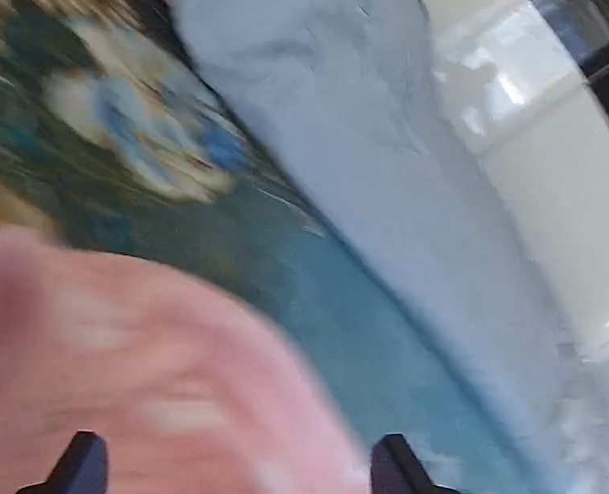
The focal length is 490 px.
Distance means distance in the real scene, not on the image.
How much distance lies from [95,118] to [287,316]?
198mm

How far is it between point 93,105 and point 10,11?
110mm

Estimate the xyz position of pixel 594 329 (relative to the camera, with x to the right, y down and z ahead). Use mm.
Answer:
(1227, 300, 1792)

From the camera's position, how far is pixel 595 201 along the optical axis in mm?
1604

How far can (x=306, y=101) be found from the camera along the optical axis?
480mm

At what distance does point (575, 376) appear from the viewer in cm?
97.1

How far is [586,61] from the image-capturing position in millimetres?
3487

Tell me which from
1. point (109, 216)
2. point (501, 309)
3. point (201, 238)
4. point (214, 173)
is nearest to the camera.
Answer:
point (109, 216)

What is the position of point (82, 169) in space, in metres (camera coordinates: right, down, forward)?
(-0.134, -0.051, 0.278)

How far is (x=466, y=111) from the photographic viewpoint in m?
1.599

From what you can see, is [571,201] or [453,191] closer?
[453,191]

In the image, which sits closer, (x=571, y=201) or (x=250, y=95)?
(x=250, y=95)

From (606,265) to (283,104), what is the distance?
173.0 cm

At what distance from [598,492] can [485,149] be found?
4.041ft

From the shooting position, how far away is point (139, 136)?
1.115 ft

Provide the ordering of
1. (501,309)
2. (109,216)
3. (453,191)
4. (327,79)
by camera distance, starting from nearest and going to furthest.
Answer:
(109,216)
(327,79)
(501,309)
(453,191)

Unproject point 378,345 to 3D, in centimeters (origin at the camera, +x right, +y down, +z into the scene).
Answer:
(6.8, 8.8, 43.6)

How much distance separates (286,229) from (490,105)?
141.2cm

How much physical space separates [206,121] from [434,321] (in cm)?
30.6

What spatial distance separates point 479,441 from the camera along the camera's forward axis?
504 millimetres

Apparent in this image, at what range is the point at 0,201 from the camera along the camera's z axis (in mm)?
219

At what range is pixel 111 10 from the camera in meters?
0.405

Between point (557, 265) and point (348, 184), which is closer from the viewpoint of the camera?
point (348, 184)
